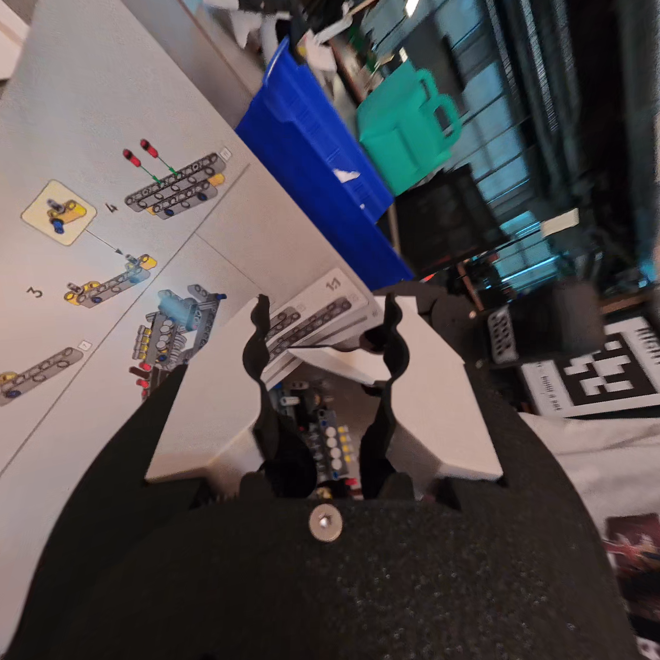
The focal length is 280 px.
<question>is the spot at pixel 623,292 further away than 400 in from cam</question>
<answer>no</answer>
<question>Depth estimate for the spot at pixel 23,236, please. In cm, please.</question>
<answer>14.6 cm</answer>
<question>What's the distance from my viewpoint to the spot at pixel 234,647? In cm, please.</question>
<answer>3.7 cm</answer>
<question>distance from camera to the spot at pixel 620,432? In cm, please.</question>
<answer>37.7 cm</answer>
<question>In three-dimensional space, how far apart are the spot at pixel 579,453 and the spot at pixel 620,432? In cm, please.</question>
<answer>5.7 cm</answer>
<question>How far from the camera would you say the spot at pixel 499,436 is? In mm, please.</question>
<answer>70 mm</answer>
